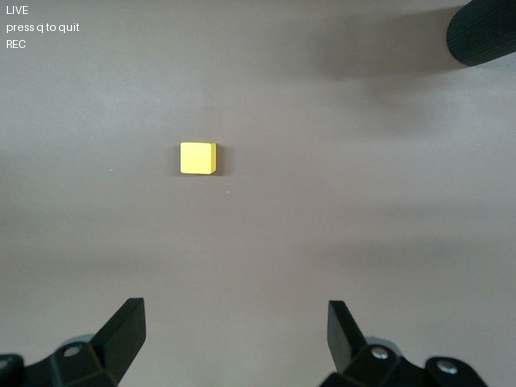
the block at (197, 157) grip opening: 61 millimetres
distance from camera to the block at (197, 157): 499 millimetres
